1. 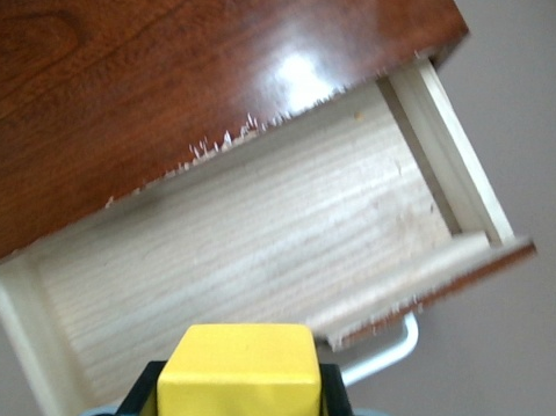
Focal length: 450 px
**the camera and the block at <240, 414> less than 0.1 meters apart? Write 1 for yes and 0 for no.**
0

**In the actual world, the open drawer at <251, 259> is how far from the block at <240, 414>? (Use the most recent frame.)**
0.205 meters

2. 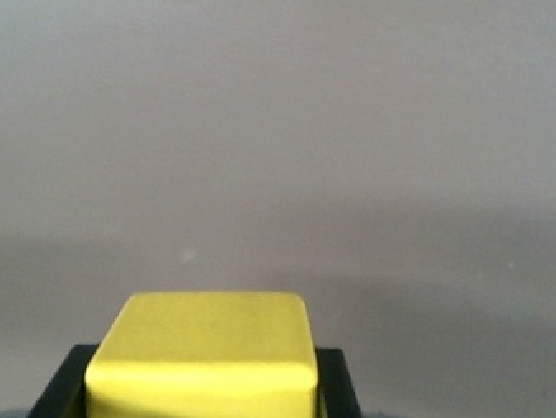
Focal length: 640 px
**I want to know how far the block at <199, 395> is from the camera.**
0.138 meters

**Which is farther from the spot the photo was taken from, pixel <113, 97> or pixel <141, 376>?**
pixel <113, 97>

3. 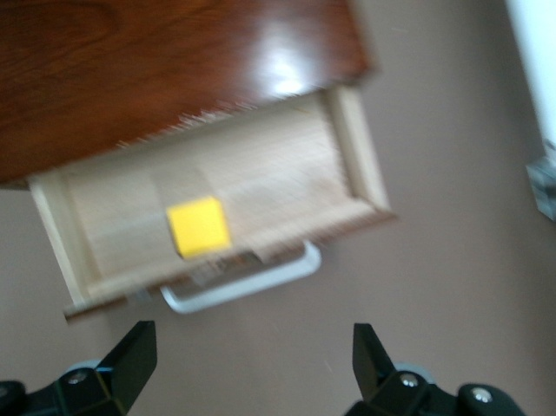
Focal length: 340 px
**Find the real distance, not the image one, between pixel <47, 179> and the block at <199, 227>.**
0.150 meters

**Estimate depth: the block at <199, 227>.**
0.350 meters

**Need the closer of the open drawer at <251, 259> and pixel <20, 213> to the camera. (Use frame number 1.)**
pixel <20, 213>

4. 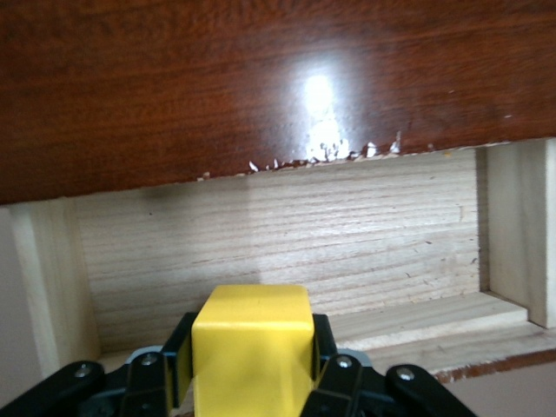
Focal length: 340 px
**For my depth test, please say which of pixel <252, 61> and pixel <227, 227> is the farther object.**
pixel <227, 227>

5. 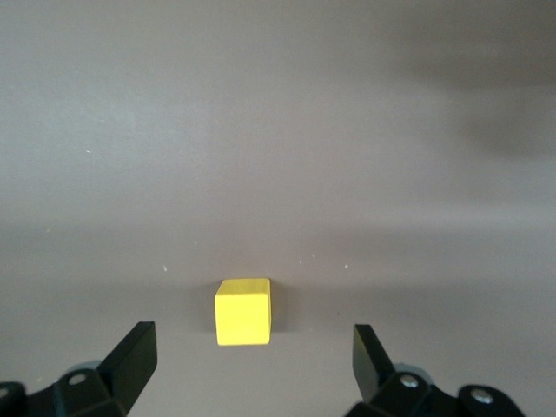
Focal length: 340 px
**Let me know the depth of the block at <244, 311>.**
0.311 meters

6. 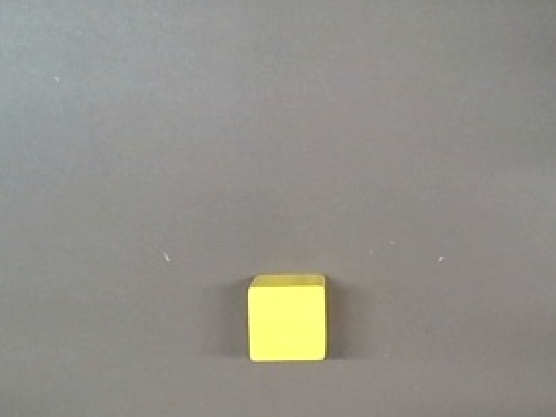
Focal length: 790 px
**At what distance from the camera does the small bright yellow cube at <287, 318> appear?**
0.507 meters

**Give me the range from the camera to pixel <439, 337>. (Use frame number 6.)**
0.549 meters

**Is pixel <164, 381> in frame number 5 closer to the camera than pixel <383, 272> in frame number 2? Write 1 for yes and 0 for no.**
0

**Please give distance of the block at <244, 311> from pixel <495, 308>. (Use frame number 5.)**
0.268 meters

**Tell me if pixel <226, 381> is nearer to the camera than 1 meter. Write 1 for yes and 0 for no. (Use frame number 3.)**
1

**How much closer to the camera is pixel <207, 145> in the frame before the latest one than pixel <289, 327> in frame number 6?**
0.167 meters

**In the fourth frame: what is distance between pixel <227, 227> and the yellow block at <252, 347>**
0.115 meters

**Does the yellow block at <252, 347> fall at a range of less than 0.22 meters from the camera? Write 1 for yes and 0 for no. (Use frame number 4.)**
1

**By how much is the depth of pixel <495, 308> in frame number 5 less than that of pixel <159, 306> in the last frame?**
0.208 meters

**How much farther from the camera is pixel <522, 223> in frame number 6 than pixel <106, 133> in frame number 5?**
0.195 meters

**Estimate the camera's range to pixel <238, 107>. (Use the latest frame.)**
0.546 meters

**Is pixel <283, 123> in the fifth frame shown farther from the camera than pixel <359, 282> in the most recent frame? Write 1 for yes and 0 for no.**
0

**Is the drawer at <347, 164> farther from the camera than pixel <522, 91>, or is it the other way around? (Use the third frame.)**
pixel <522, 91>

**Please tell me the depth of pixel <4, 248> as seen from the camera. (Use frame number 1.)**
0.249 meters

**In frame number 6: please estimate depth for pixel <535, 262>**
0.538 meters

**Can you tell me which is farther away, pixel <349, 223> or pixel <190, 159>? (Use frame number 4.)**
pixel <349, 223>

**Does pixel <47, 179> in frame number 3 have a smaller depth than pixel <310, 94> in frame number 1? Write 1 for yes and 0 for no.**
0

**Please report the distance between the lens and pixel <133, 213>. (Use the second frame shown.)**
0.315 meters

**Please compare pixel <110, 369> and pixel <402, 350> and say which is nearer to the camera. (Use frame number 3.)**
pixel <110, 369>

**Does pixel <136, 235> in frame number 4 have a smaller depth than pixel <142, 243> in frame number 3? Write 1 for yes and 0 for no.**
1

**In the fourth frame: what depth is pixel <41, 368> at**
0.181 meters

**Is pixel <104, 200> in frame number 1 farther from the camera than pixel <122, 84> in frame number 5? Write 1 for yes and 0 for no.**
0

